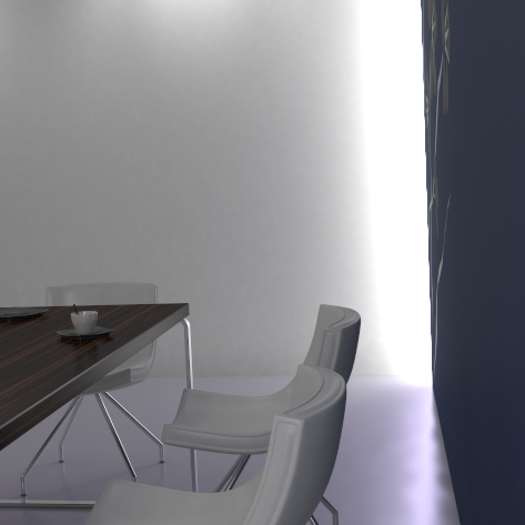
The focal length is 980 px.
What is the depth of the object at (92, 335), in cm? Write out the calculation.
Endpoints: (59, 335), (112, 331)
Physical size ~ 16.5 cm
Size in the image = sqrt((112 - 59)**2 + (335 - 331)**2) = 53 px
Depth = focal length * physical size / size in the image = 980 * 16.5 / 53 = 305.1 cm
